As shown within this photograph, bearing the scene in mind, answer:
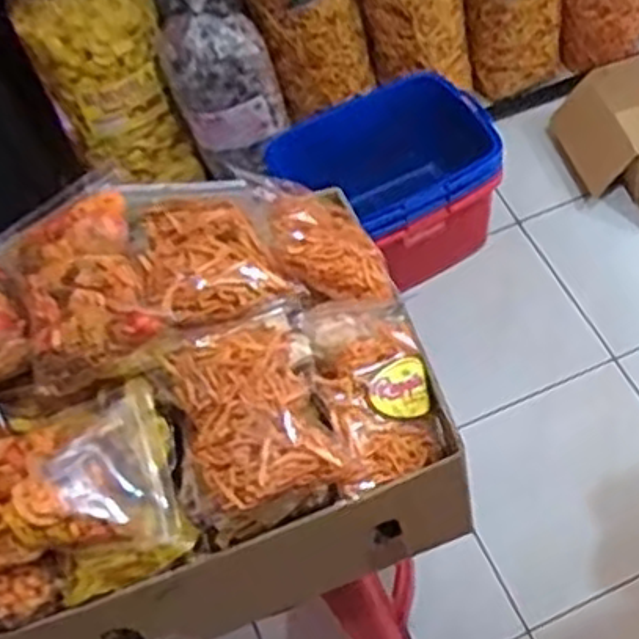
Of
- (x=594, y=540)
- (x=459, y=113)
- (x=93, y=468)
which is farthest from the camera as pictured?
(x=459, y=113)

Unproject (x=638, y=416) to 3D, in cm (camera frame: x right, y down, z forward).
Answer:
(59.0, 18.0, 158.8)

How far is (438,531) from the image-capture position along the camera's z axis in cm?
99.9

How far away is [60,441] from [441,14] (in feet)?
4.609

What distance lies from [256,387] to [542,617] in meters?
0.875

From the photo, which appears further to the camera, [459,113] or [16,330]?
[459,113]

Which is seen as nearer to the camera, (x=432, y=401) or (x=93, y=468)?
(x=93, y=468)

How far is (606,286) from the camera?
76.12 inches

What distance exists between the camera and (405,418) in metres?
0.914

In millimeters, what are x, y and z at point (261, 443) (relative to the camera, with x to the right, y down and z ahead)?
(-50, 113, 814)

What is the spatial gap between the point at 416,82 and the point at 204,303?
1.122 meters

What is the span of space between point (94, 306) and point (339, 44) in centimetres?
128.4

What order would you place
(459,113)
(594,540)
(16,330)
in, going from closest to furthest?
(16,330)
(594,540)
(459,113)

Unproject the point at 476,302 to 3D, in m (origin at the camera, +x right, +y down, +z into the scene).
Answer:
(0.356, -0.035, 2.007)

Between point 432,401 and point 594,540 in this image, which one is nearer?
point 432,401

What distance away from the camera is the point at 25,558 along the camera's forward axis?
83.4 cm

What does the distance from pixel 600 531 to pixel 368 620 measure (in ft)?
1.717

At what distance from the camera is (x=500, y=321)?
1.980 meters

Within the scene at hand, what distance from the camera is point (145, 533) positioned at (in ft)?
2.723

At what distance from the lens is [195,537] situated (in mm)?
868

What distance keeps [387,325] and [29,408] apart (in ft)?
1.210

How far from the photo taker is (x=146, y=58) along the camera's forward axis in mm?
1825

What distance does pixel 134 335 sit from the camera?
820mm
